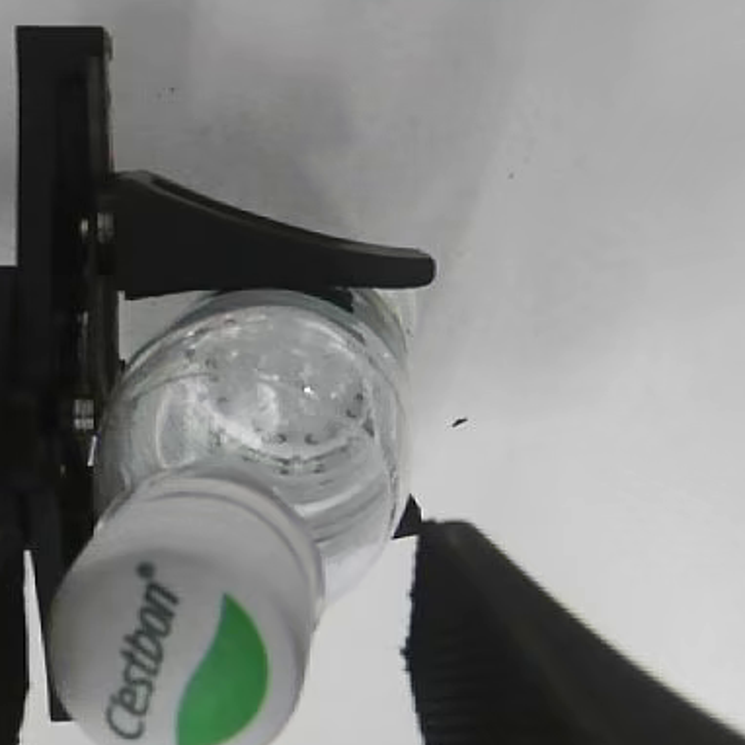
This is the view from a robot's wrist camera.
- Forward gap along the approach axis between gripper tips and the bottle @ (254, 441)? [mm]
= 43
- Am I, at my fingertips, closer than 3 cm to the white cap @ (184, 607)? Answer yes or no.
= Yes.
